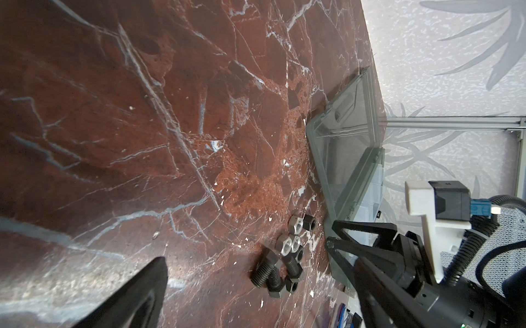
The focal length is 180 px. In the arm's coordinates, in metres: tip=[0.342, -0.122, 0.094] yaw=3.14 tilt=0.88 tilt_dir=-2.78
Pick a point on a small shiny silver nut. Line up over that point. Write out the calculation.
Small shiny silver nut: at (283, 244)
Spot straight below the gripper: (181, 216)
Gap right in the picture ≈ 0.130 m
Gap up in the picture ≈ -0.083 m
Picture right, in the arm's axes = (cos(yaw), sin(yaw)) = (cos(3.14), sin(3.14)) = (-1.000, 0.002)
Picture up, in the arm's axes = (-sin(yaw), cos(yaw)) = (-0.002, -1.000)
Move = gap right * picture right + gap up * picture up = 0.130 * (-1.000, 0.002) + (-0.083) * (-0.002, -1.000) = (-0.130, 0.083) m
New position = tip + move = (0.342, -0.122) + (-0.130, 0.083) = (0.212, -0.039) m
Distance to move = sqrt((-0.130)^2 + 0.083^2) = 0.154 m
Lined up before the move (within 0.02 m)? 0.154 >= 0.02, so no
